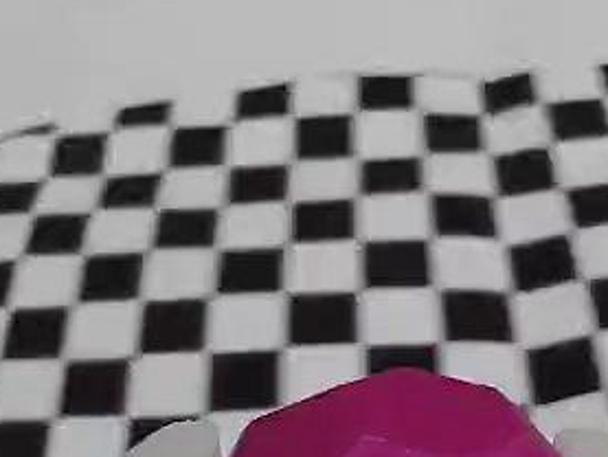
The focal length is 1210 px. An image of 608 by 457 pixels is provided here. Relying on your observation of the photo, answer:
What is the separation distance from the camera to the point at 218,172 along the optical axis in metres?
0.372

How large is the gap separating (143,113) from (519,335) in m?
0.158

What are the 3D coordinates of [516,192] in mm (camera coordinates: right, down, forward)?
(63, -11, 352)

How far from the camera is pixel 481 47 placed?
1.347ft

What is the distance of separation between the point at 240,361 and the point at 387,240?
0.191ft

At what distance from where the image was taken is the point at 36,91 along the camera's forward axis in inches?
16.54

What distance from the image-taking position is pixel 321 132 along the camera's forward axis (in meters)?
0.382

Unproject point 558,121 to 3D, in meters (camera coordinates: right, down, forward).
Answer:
(0.080, -0.034, 0.373)

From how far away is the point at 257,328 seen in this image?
0.319 m

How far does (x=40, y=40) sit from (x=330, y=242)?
0.169 m

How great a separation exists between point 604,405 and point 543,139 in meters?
0.110

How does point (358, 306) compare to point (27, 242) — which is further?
point (27, 242)

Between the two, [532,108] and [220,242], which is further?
[532,108]

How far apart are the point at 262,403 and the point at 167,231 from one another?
2.96 inches

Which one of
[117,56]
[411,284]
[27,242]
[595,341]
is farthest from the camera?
[117,56]

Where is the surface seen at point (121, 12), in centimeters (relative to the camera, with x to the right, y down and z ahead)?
(-7.2, -8.4, 45.5)

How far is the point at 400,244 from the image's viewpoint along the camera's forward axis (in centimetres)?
33.8

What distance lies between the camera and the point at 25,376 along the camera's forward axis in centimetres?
31.5

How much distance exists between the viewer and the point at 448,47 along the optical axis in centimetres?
41.2

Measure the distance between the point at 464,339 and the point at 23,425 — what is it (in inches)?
4.63

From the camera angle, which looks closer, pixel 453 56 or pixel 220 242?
pixel 220 242

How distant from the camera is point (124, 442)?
0.295 metres

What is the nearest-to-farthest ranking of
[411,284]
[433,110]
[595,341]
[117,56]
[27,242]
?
[595,341] → [411,284] → [27,242] → [433,110] → [117,56]
